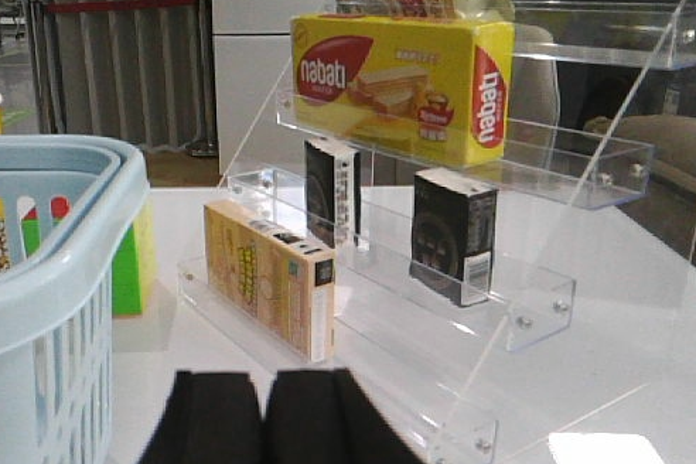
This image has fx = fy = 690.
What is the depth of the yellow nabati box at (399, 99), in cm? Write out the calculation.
Physical size ≈ 9.0 cm
Edges: (397, 150), (403, 19)
Size in pixels = √((403 - 397)² + (150 - 19)²) = 131 px
Distance = focal length × physical size / size in pixels = 690 × 9.0 / 131 = 47.4 cm
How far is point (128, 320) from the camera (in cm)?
58.0
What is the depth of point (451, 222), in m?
0.411
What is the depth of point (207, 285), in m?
0.611
